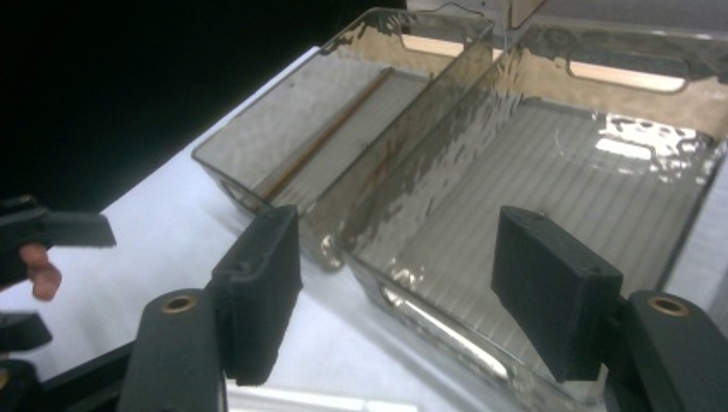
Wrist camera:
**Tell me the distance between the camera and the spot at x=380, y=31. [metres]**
0.434 meters

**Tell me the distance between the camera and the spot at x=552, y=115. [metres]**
0.345 meters

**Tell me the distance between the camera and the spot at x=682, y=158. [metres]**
0.280 meters

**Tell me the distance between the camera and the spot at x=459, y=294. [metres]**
0.262 meters

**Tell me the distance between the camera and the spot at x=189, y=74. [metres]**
0.701 meters

